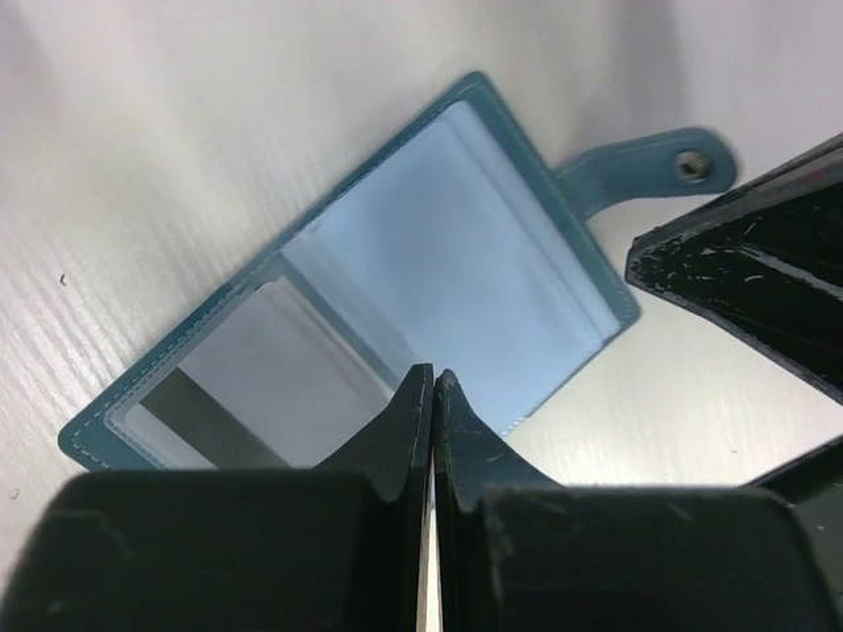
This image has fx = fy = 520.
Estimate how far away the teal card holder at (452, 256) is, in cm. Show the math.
Real size ≈ 9.9 cm
Edge pixels: (314, 206), (510, 430)
Apparent size = √((510 - 314)² + (430 - 206)²) = 298 px
Depth = focal length · real size / apparent size = 520 · 9.9 / 298 = 17.3 cm
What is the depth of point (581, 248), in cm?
17.4
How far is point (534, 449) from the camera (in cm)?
19.6
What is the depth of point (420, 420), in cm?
10.2
